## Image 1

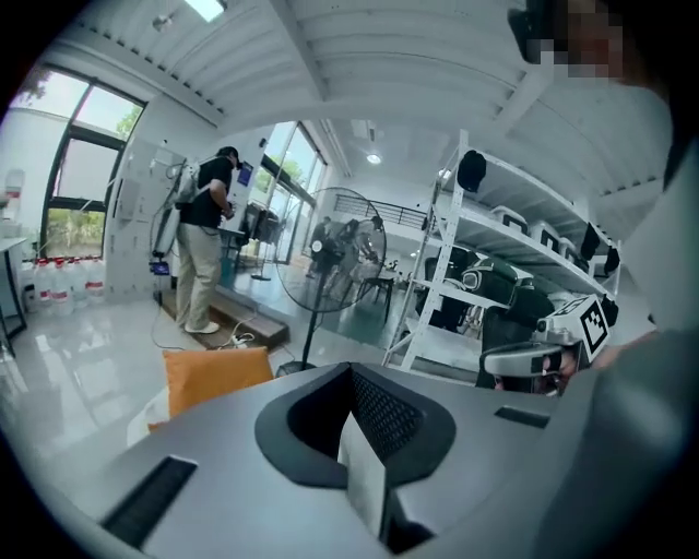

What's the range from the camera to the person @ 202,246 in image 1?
1.03 metres
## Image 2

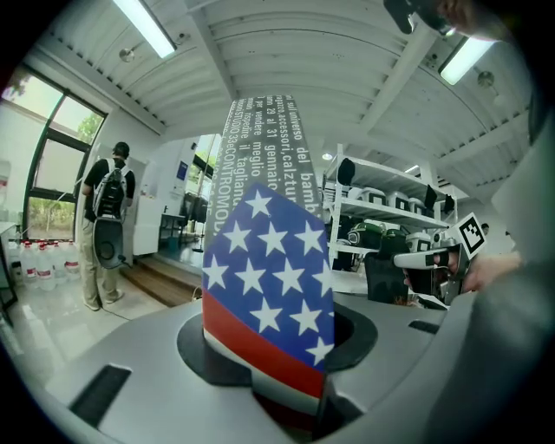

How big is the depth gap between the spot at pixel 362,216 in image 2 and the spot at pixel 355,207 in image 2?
0.42 metres
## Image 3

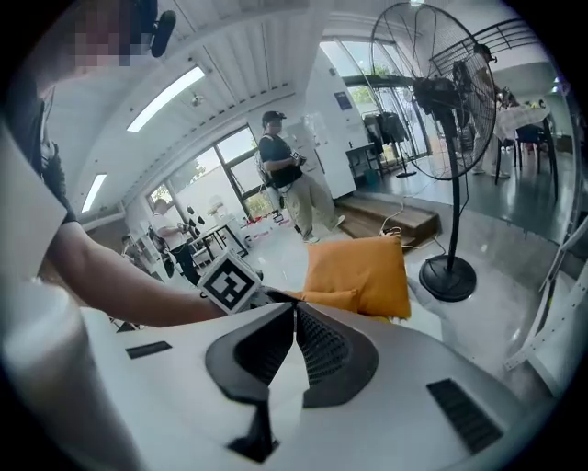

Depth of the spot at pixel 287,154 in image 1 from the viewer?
3.89 metres
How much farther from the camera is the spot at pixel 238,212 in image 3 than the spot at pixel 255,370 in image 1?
2.67 metres
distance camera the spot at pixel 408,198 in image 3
1.26 metres
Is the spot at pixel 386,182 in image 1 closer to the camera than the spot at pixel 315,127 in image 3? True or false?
false
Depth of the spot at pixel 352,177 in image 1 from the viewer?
6.75 metres
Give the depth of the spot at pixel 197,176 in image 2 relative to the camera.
3.94 metres
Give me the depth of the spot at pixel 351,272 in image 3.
0.63 metres
